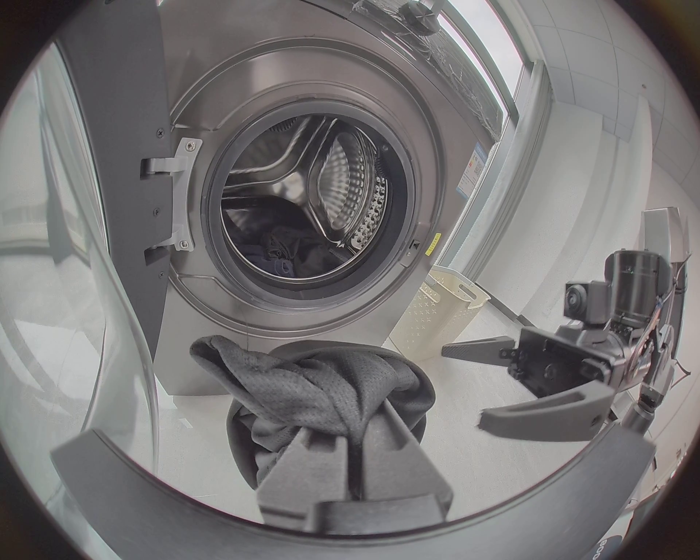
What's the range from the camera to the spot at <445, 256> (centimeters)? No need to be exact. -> I'd say 191 centimeters.
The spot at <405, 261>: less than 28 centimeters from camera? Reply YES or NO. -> NO
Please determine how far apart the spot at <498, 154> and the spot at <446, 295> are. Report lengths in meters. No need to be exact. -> About 1.86 meters apart.
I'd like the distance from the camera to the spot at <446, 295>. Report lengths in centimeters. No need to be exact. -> 60 centimeters or so.
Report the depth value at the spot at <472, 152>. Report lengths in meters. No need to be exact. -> Around 0.28 meters.
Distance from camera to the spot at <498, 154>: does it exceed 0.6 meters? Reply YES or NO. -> YES
